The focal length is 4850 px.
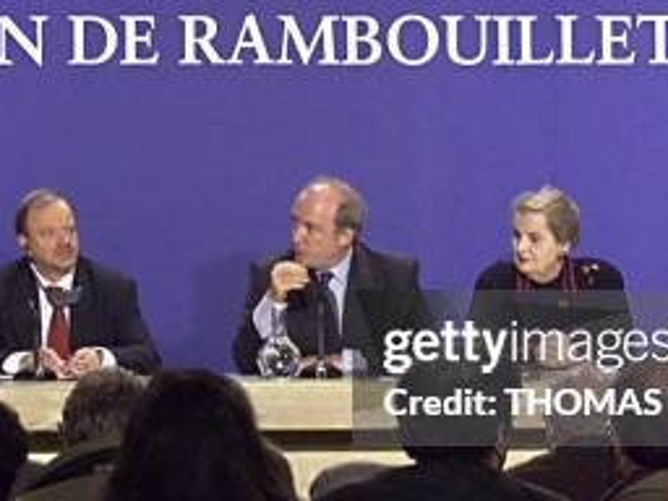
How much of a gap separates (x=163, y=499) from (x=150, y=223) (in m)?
11.7

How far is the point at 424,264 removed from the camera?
17.7 metres

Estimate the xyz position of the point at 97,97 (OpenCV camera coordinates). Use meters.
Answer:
(-0.87, -0.56, 17.79)

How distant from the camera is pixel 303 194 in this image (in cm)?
1572

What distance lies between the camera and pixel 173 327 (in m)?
17.8

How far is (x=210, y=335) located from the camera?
1783 centimetres

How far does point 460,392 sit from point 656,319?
29.6 ft

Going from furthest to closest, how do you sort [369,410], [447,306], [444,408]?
[447,306], [369,410], [444,408]

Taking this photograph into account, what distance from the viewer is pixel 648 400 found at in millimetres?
7836

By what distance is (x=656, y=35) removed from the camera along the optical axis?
1758 centimetres

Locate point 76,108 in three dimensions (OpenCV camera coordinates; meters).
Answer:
(-0.94, -0.52, 17.80)

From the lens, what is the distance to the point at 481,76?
17662mm

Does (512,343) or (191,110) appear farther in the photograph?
(191,110)

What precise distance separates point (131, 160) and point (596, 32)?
177cm

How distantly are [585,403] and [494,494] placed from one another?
14.8 ft

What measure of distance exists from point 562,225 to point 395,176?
7.43ft

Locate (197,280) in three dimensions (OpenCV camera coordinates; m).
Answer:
(-0.50, 0.11, 17.86)

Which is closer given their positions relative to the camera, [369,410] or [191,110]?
[369,410]

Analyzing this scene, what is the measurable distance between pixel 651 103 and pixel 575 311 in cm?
235

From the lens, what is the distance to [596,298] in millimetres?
15556

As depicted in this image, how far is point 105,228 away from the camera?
17.9 meters

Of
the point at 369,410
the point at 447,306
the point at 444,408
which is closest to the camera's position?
the point at 444,408

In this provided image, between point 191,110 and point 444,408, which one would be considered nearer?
point 444,408
